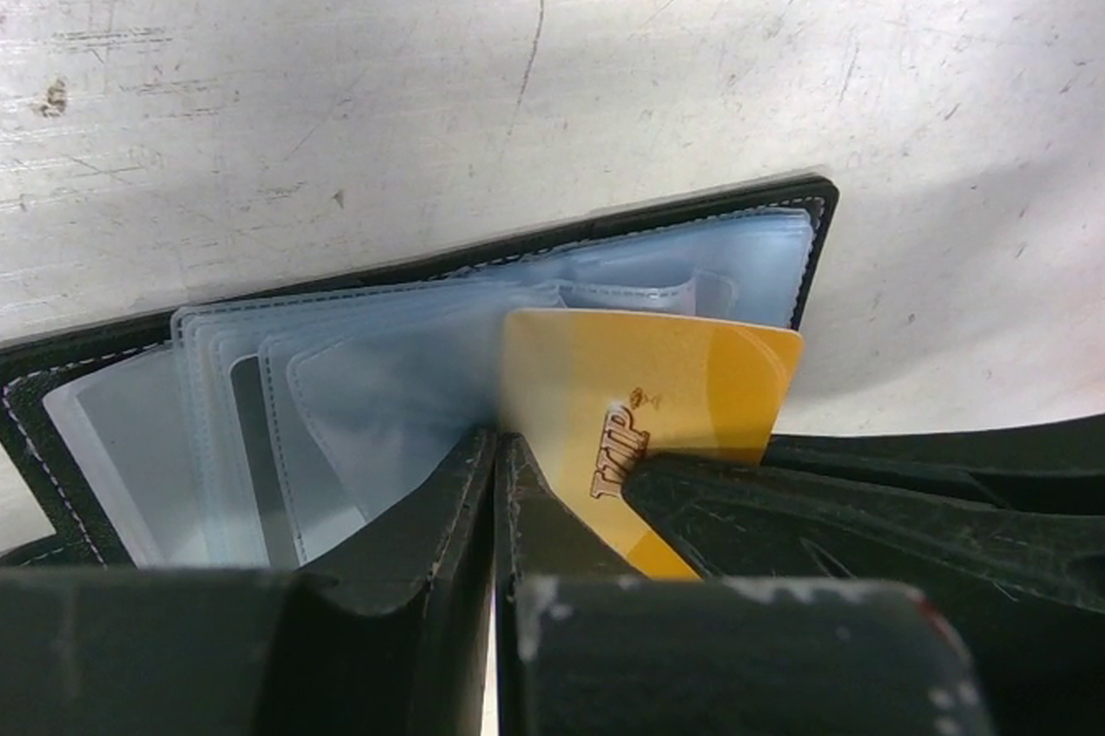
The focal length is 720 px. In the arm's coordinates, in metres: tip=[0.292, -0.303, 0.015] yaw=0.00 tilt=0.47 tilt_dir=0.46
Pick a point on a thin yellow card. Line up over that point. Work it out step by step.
Thin yellow card: at (633, 385)
Going straight down, the gripper lands at: (481, 419)
Offset right in the picture ≈ 0.026 m
Offset up in the picture ≈ 0.014 m
Picture right, in the arm's axes = (cos(yaw), sin(yaw)) = (cos(0.00), sin(0.00)) = (1.000, 0.000)
Picture up, in the arm's axes = (-sin(yaw), cos(yaw)) = (0.000, 1.000)
Move = offset right × picture right + offset up × picture up = 0.026 × (1.000, 0.000) + 0.014 × (0.000, 1.000) = (0.026, 0.014) m
Goal = tip + move = (0.292, -0.303) + (0.026, 0.014) = (0.318, -0.289) m
Length of the move = √(0.026² + 0.014²) = 0.030 m
Lined up before the move (within 0.02 m)? 0.030 ≥ 0.02, so no
